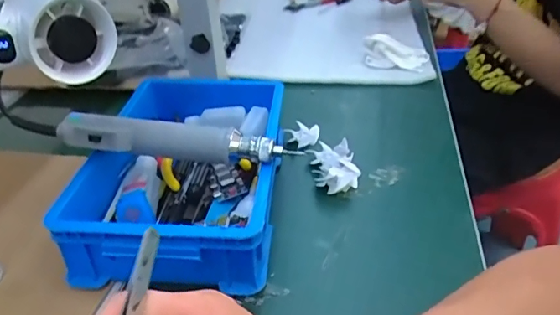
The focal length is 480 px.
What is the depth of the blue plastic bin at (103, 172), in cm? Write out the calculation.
Edge pixels: (44, 225), (272, 227)
Actual size ≈ 22.8 cm
Size in pixels = √((272 - 44)² + (227 - 225)²) = 228 px
Depth = focal length · actual size / size in pixels = 480 · 22.8 / 228 = 48.0 cm
